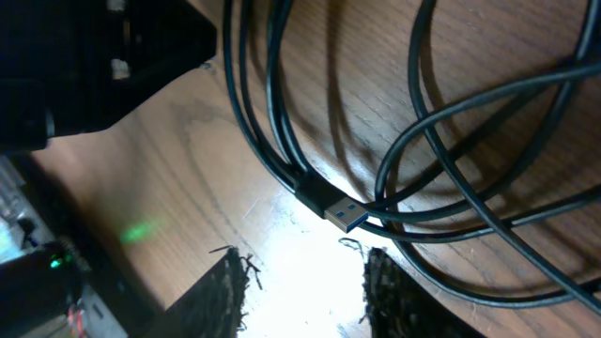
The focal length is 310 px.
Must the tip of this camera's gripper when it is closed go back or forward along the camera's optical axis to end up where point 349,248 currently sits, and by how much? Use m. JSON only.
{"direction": "forward", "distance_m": 0.071}

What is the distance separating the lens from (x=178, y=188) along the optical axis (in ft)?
0.735

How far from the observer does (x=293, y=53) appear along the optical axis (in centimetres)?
16.2

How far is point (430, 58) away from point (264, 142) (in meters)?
0.090

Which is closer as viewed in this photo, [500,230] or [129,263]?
[500,230]

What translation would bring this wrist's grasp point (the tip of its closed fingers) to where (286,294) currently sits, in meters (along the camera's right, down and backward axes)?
(-0.007, 0.045, -0.097)

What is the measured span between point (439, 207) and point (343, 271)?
0.064 m

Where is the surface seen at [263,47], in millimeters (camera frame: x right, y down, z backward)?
(-19, -67, -170)

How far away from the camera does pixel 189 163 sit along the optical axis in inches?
8.43

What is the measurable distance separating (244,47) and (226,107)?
1.49 inches

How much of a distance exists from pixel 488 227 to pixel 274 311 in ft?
0.453

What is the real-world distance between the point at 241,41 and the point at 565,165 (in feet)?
0.533

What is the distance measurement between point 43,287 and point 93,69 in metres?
0.252

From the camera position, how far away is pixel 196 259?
0.746 ft

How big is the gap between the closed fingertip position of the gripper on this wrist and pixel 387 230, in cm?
6.6

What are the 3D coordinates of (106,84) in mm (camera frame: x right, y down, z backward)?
(-64, -27, -100)

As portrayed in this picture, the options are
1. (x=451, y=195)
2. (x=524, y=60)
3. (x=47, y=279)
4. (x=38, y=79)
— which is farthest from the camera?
(x=47, y=279)

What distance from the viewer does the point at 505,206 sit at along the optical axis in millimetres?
127

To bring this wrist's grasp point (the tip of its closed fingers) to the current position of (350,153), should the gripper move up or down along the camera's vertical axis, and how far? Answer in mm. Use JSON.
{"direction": "up", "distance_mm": 42}

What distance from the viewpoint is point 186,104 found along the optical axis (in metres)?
0.206

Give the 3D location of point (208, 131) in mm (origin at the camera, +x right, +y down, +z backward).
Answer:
(-59, -24, -201)

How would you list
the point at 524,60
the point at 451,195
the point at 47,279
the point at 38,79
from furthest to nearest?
the point at 47,279, the point at 451,195, the point at 524,60, the point at 38,79

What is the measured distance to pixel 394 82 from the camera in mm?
141

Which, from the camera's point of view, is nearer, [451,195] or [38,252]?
[451,195]

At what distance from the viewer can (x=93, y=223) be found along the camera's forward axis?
0.292 m

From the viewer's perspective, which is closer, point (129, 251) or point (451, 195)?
point (451, 195)

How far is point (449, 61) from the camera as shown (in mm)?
129
